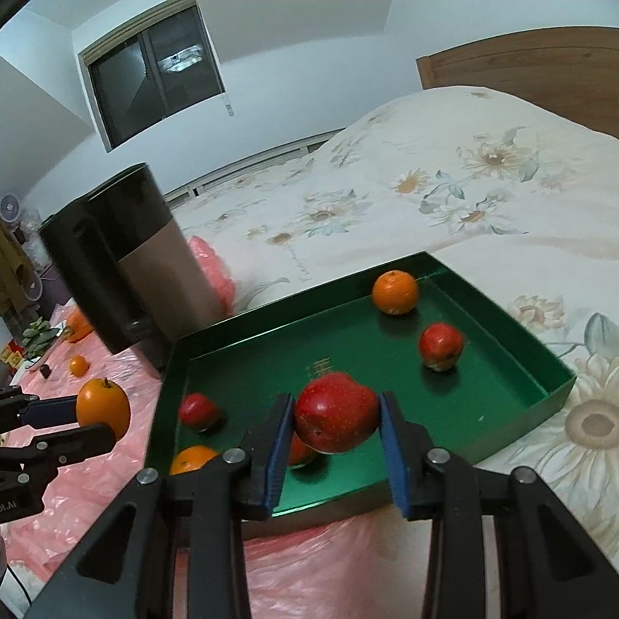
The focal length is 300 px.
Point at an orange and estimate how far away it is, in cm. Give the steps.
Location: (396, 289)
Edges: (372, 292), (418, 292)
Size in the image = 418 − 372 = 46 px
Real size ≈ 4.5 cm
Depth = focal length × real size ÷ size in the image = 300 × 4.5 ÷ 46 = 29.3 cm
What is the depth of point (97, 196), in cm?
18.8
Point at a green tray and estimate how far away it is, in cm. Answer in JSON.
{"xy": [508, 383], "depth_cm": 19.1}
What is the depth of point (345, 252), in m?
0.40
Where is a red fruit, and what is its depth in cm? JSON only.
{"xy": [337, 411], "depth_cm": 10.2}
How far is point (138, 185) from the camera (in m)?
0.23
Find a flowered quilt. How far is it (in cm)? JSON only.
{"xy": [548, 192], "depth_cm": 36.0}
